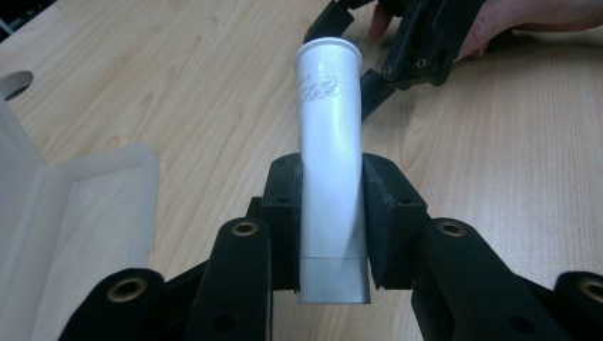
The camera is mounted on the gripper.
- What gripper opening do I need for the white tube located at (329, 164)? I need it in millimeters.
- 19 mm
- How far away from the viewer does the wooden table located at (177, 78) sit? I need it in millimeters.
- 278 mm
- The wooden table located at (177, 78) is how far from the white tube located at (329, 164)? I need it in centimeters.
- 23.2 cm
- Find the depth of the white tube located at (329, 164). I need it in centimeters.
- 9.7 cm
